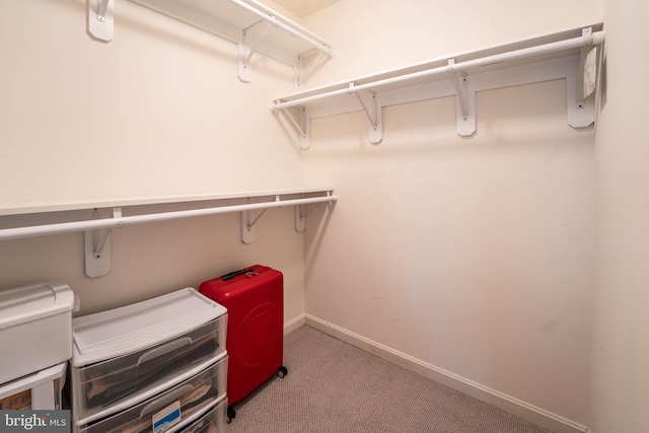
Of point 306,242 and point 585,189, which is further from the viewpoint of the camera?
point 306,242

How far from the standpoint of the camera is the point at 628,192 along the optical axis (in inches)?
28.4

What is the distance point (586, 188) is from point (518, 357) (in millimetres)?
860

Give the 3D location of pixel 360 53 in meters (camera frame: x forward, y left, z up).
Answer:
(1.83, -0.23, 1.06)

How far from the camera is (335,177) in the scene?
2.02 meters

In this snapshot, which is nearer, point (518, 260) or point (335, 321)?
point (518, 260)

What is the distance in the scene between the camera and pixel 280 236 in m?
2.06

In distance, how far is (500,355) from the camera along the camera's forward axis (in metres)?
1.45

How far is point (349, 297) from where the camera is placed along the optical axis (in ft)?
6.63

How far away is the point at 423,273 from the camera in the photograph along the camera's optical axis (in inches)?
65.8

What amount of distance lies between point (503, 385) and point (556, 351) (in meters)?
0.32

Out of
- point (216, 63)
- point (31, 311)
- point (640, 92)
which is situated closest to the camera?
point (640, 92)

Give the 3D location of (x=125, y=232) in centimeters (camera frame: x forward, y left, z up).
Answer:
(128, 90, -7)

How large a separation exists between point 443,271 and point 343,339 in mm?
927

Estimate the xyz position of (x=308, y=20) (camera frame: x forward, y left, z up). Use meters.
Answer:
(2.07, 0.12, 1.44)

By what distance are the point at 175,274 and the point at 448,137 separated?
1627 millimetres

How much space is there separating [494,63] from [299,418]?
1.86 meters

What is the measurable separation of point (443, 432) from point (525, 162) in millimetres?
1329

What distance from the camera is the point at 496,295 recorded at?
56.9 inches

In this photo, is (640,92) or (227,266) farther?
(227,266)

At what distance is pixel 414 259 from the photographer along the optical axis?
1700 millimetres

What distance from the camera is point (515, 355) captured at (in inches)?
55.5

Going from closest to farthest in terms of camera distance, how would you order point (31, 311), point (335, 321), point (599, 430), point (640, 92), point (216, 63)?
point (640, 92)
point (31, 311)
point (599, 430)
point (216, 63)
point (335, 321)
